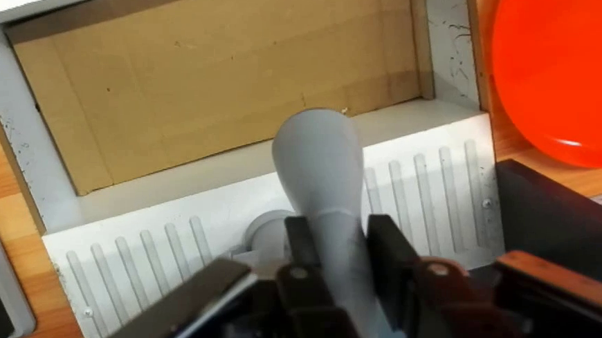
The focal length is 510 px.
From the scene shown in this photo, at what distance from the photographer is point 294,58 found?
1.406 ft

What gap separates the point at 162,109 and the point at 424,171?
0.218 meters

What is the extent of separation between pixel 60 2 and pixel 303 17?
18.4 cm

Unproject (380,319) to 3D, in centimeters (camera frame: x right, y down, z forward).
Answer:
(2.4, 4.7, 15.7)

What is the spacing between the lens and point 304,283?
121 mm

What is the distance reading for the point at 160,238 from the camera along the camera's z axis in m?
0.358

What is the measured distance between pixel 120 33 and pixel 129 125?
0.075 m

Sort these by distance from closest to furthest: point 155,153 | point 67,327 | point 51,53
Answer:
point 67,327 < point 51,53 < point 155,153

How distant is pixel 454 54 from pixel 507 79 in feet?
0.203

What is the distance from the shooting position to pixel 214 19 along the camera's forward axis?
0.410 m

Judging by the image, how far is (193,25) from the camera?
40.9cm

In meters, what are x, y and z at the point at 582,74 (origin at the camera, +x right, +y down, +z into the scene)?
(0.181, -0.060, 0.350)

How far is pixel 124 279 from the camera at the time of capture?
362 mm

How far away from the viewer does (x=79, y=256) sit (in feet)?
1.157

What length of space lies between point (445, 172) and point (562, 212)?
3.21 inches

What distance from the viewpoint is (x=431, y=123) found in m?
0.375

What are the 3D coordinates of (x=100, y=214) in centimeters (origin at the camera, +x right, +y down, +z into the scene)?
(-14.9, 3.4, 36.6)

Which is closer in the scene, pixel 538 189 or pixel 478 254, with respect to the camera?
pixel 538 189

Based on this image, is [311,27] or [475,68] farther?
[311,27]

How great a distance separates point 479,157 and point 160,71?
0.256 metres

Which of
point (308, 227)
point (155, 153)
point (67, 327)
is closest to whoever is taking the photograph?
point (308, 227)

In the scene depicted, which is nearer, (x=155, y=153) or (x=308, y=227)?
(x=308, y=227)

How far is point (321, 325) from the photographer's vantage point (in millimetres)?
98
